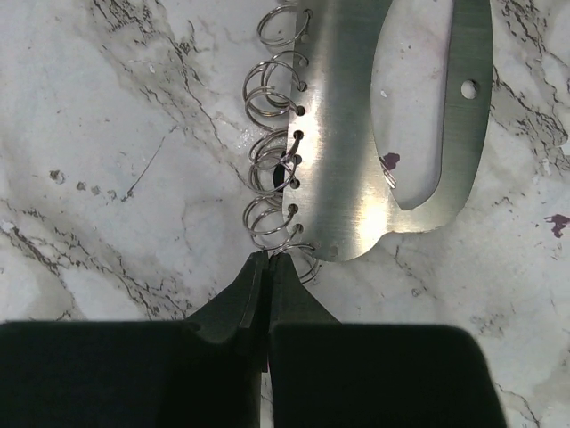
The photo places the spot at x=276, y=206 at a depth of one hundred sixty millimetres.
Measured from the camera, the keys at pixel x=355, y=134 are one hundred fifty-two millimetres away.
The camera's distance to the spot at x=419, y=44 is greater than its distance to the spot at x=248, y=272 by thirty millimetres.
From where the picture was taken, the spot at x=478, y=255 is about one hundred fifty-five millimetres away.
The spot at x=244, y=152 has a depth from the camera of one hundred fifty-nine millimetres.
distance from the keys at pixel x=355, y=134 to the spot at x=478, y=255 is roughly seventy-seven millimetres
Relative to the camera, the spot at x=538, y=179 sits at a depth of one hundred fifty millimetres.
